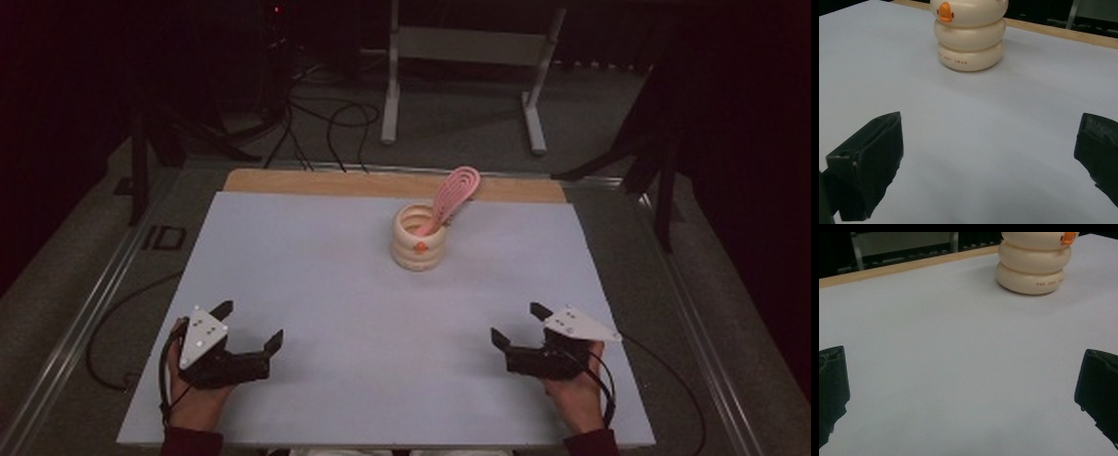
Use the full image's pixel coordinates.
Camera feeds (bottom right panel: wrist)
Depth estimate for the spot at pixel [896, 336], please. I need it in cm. Its depth is about 26.6 cm.
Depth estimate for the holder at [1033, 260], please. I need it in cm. Its depth is about 32.6 cm.
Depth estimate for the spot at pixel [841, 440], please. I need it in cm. Its depth is about 16.2 cm.
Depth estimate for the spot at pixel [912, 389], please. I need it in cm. Its depth is about 20.6 cm.
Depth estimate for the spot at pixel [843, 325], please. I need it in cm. Its depth is about 27.6 cm.
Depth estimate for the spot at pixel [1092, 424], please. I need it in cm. Its depth is about 19.4 cm.
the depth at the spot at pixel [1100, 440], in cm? I'd say 18.4 cm.
